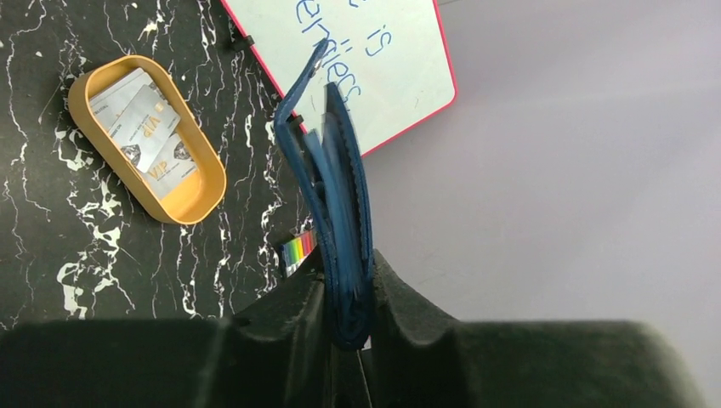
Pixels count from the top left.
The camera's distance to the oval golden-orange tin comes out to 18.7 inches.
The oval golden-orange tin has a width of 4.3 inches.
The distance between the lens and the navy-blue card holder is 4.2 inches.
